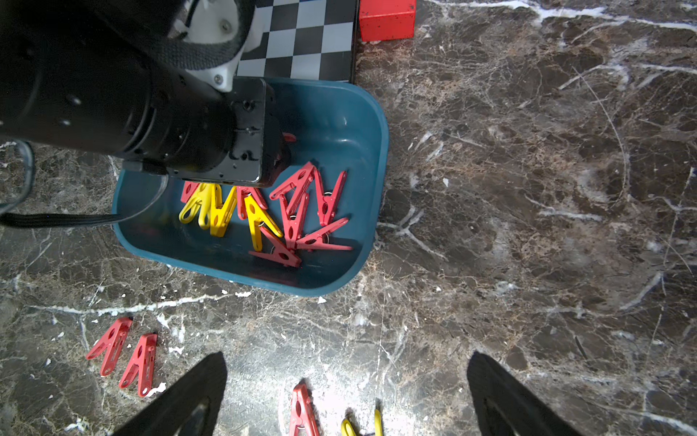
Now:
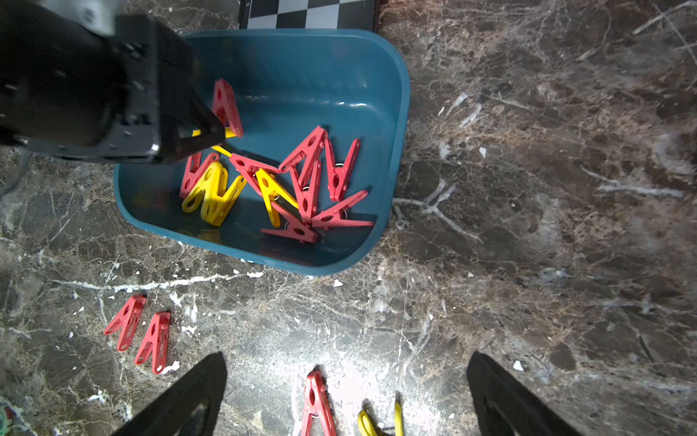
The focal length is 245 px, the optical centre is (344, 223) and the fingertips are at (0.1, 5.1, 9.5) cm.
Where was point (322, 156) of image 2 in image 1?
[310, 188]
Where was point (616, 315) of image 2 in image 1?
[557, 320]
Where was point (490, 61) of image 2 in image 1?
[449, 106]
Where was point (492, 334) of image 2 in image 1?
[458, 341]
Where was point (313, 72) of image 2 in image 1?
[302, 113]
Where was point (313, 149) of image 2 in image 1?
[303, 182]
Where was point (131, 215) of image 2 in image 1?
[126, 241]
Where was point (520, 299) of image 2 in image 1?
[480, 310]
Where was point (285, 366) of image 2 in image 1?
[272, 381]
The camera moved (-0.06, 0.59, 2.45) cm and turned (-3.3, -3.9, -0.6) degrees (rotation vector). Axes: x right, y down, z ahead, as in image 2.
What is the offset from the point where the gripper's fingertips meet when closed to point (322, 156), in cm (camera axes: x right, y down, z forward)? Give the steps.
In image 1: (310, 188)
Lens distortion: small, but non-square pixels can throw off triangulation
Depth by eye ≈ 24.0 cm
Right of the camera ≈ -2.2 cm
Down from the camera ≈ -6.1 cm
From the fingertips = (right, down, depth) - fingertips = (-2.2, -6.1, 24.0) - (0.1, 5.1, 9.5) = (-2.3, -11.2, 14.5) cm
Is that point where the fingertips would close? no
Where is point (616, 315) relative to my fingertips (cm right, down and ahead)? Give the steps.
In image 1: (557, 320)
Lens distortion: small
With the camera's turn undone = (557, 320) rotated by (3.3, 3.9, 0.6) degrees = (582, 312)
Disparity in x = 582 - 616 = -34 px
Pixels from centre = 582 - 344 = 238 px
Depth = (focal length * move right - pixels from centre * move ahead) / disparity = (245 * (-0.06) - 238 * 2.45) / (-34) = (-14.7 - 583.1) / (-34) = -597.8 / (-34) = 17.6 cm
Right of the camera ≈ 19.6 cm
Down from the camera ≈ 6.1 cm
From the fingertips = (right, down, depth) - fingertips = (19.6, 6.1, 17.6) - (0.1, 5.1, 9.5) = (19.5, 1.0, 8.1) cm
Is that point where the fingertips would close? no
